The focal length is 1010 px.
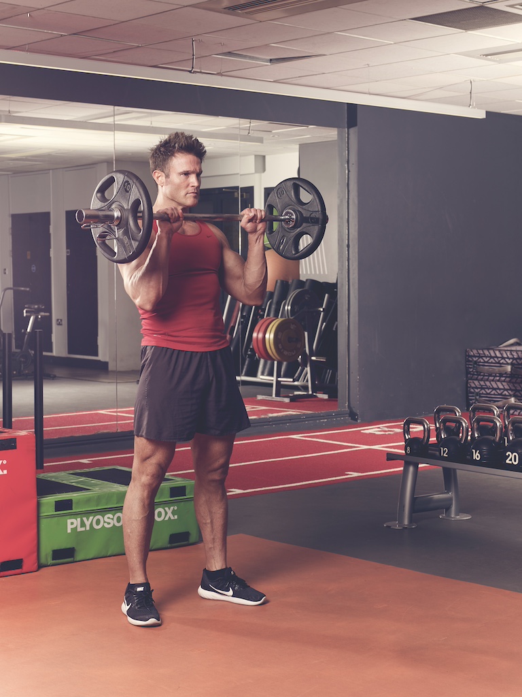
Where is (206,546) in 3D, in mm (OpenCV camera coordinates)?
(-192, 693, 3539)

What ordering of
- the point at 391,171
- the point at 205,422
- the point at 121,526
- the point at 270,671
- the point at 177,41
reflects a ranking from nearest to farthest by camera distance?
1. the point at 270,671
2. the point at 205,422
3. the point at 121,526
4. the point at 177,41
5. the point at 391,171

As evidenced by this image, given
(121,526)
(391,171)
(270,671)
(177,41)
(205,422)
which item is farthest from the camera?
(391,171)

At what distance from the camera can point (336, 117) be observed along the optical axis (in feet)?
26.3

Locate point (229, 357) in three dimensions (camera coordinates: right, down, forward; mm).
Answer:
(-109, 32, 3484)

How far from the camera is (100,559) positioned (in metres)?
4.11

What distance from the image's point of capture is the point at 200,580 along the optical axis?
3.77 meters

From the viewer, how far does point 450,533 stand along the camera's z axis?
14.8ft

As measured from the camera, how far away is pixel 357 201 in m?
8.04

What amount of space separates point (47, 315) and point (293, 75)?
2473 mm

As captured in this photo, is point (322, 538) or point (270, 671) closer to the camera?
point (270, 671)

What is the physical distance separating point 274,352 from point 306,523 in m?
3.96

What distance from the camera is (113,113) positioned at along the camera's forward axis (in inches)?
270

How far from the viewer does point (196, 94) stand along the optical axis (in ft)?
23.8

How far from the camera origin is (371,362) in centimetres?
819

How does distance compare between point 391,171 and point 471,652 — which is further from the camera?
point 391,171

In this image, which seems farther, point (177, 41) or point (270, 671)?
point (177, 41)

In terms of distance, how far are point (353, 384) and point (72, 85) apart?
3.24 metres

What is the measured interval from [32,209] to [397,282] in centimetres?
306

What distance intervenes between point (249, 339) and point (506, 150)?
291 centimetres

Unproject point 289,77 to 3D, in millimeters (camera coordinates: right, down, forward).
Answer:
(206, -1980, 7367)

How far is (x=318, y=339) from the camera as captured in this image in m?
9.48

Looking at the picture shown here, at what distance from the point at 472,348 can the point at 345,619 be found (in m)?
5.80
